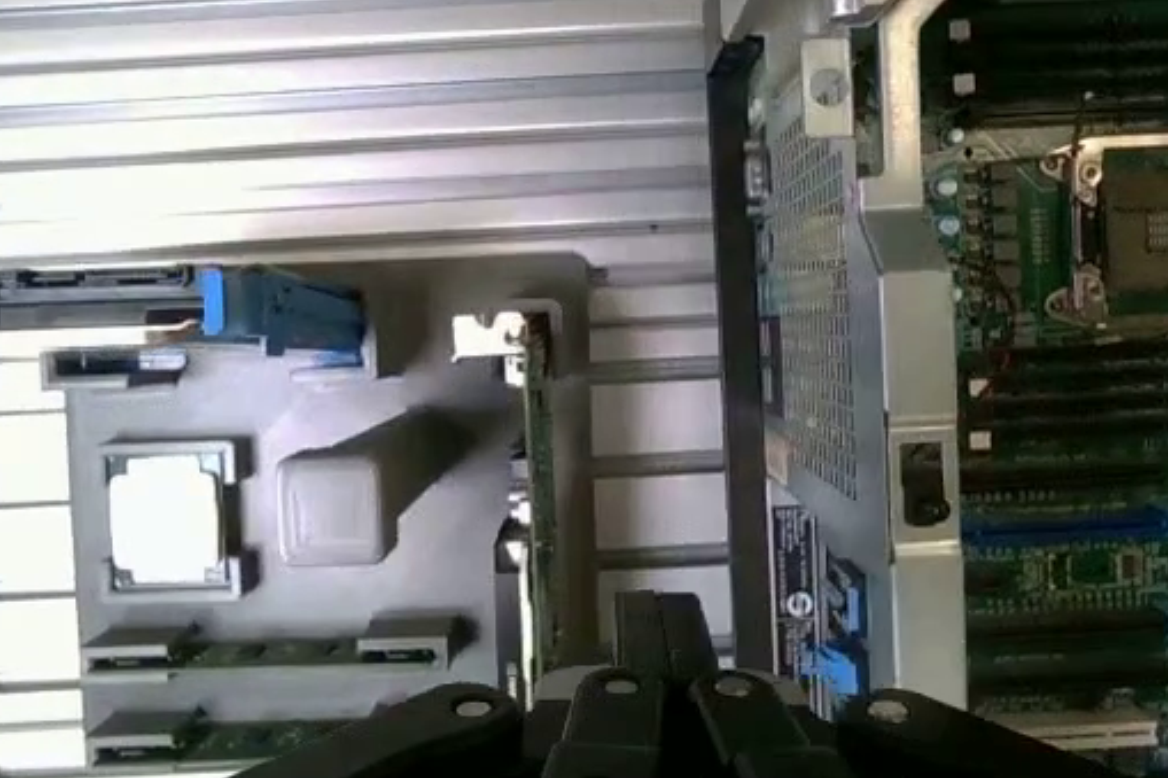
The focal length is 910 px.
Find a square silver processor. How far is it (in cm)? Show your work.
Position in the image: (168, 503)
Edge pixels: (171, 444), (177, 598)
Size in the image = sqrt((177 - 171)^2 + (598 - 444)^2) = 154 px
True size ≈ 6.3 cm
Distance = focal length * true size / size in the image = 910 * 6.3 / 154 = 37.2 cm
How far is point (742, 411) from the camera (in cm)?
36.4
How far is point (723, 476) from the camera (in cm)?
37.9
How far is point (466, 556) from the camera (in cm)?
37.2
